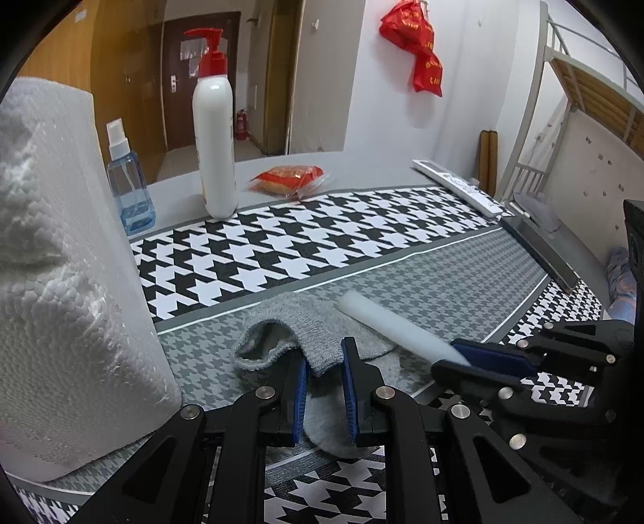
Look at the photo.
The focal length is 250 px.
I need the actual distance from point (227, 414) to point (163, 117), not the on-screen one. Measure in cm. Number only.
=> 378.6
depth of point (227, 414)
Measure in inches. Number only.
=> 2.8
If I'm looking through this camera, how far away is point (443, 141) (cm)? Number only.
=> 144.4
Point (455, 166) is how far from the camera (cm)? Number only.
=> 168.4
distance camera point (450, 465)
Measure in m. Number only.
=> 0.052
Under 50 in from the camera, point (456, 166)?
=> No.
